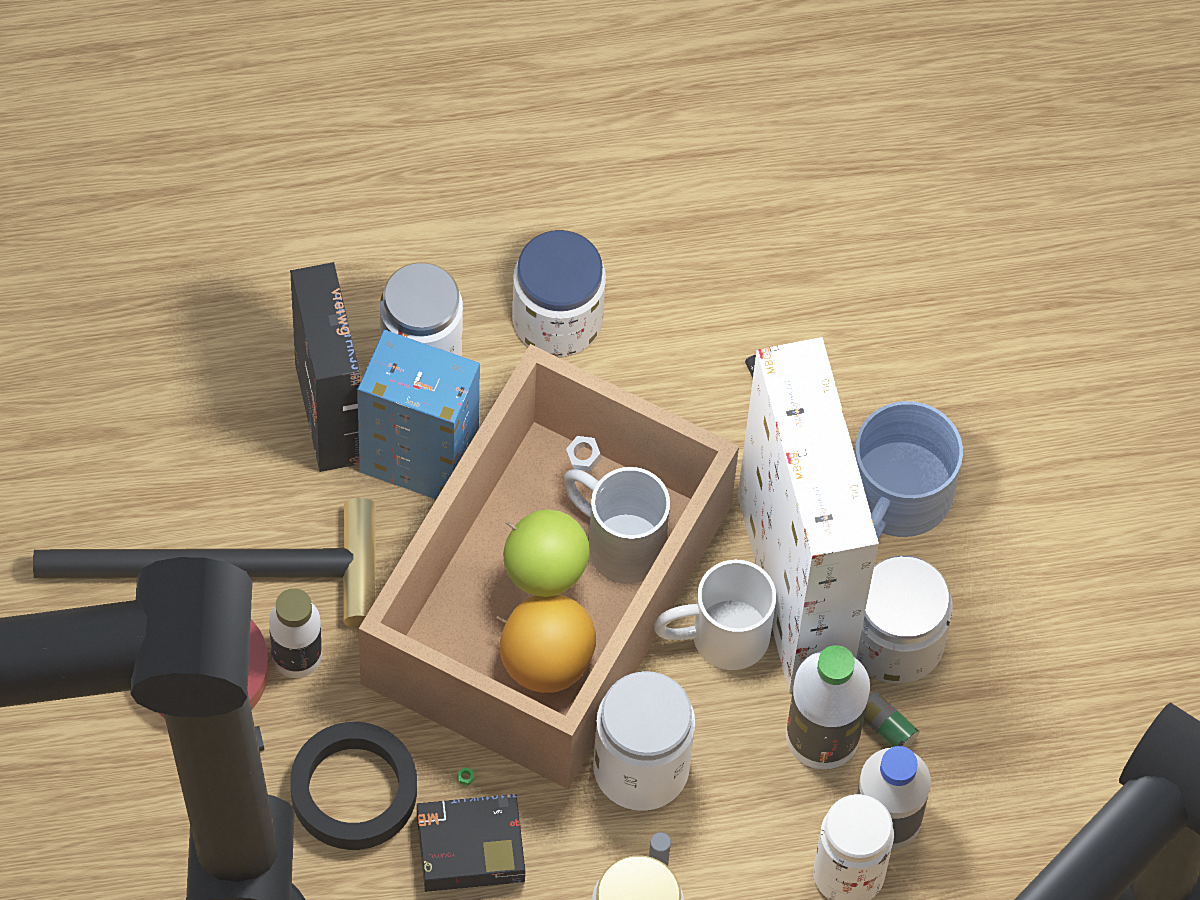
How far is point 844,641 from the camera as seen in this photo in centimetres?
420.9

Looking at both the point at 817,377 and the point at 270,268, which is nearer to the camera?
the point at 817,377

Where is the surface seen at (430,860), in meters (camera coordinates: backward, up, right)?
(-4.182, -0.341, -0.141)

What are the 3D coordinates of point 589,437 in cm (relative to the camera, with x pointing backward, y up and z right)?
(-428.0, 1.1, -0.9)

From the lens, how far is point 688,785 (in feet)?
13.937

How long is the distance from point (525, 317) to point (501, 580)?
9.16 inches

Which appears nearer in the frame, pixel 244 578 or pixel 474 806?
pixel 244 578

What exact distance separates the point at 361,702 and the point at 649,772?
275 mm

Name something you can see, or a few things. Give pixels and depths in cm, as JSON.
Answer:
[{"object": "bottle", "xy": [295, 634], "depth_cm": 420.4}, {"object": "mug", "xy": [623, 520], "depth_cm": 434.3}]

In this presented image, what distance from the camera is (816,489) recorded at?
4055mm

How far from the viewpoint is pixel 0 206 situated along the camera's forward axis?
14.643 ft

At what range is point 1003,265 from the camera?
446.9 cm

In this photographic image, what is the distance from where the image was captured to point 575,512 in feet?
14.271

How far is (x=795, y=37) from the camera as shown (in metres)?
4.562

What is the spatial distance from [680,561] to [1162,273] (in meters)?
0.548

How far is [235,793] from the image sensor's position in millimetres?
3798

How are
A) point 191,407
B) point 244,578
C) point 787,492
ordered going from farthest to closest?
point 191,407
point 787,492
point 244,578

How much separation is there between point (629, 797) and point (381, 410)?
1.264ft
